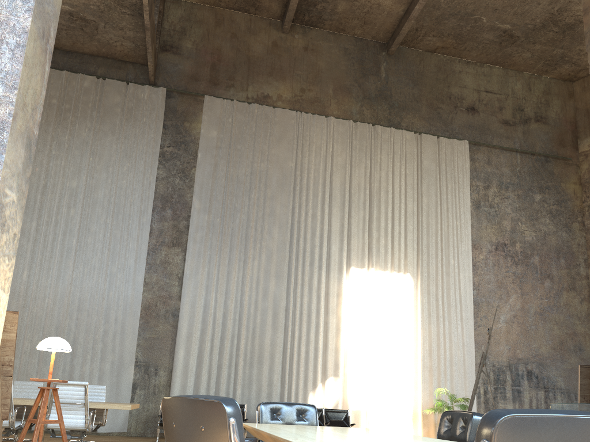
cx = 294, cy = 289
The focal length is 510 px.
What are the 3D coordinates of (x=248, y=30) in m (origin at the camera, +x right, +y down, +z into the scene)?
(-1.31, -7.25, 14.18)

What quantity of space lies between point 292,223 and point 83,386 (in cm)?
775

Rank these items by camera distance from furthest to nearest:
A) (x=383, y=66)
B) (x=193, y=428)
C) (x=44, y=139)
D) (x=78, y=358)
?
(x=383, y=66), (x=44, y=139), (x=78, y=358), (x=193, y=428)

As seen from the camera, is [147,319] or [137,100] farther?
[137,100]

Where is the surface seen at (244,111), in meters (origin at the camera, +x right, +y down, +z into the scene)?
(-1.34, -4.72, 13.45)

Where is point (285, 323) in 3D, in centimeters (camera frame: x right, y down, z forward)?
(-24, 85, 1254)

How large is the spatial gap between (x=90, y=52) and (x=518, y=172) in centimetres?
1243

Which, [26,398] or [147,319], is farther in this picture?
[147,319]

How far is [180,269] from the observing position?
12.4 m

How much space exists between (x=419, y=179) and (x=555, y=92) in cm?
618

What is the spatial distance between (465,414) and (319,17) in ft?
44.5

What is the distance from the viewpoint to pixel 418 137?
572 inches

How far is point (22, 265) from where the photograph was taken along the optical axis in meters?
11.4

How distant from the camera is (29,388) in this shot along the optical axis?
8025 mm

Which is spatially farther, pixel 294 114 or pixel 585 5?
pixel 294 114

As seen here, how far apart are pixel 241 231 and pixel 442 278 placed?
18.2 ft

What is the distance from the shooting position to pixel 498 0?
13.4 m

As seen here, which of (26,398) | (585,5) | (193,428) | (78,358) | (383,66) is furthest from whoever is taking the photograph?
(383,66)

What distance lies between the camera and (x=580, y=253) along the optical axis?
1513 centimetres

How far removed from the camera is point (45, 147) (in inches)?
475

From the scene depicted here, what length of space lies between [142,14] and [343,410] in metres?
10.1

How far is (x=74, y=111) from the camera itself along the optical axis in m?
12.4

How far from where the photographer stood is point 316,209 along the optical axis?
13.3 meters
